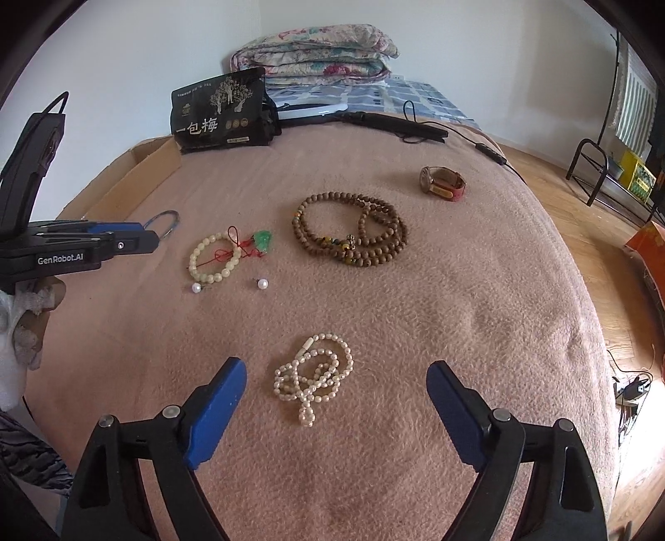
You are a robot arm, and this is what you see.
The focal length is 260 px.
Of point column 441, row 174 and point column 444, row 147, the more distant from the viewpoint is point column 444, row 147.
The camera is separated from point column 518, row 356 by 16 centimetres.
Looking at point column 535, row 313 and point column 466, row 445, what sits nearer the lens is point column 466, row 445.
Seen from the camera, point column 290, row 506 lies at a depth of 11 centimetres.
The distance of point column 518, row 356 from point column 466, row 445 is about 13 centimetres.
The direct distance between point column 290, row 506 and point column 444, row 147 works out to 52 centimetres.
